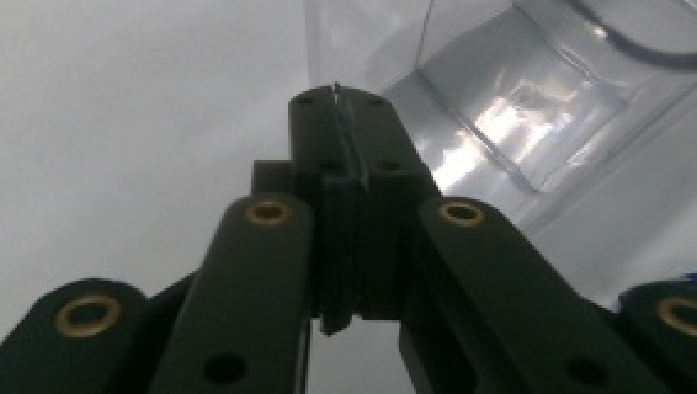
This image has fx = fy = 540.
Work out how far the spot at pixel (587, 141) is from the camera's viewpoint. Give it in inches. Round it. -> approx. 6 inches
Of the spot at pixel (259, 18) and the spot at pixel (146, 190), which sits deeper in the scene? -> the spot at pixel (259, 18)
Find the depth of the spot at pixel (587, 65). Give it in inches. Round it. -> approx. 7 inches
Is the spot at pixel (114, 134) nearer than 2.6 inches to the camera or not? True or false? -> false
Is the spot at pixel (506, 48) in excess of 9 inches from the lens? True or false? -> false
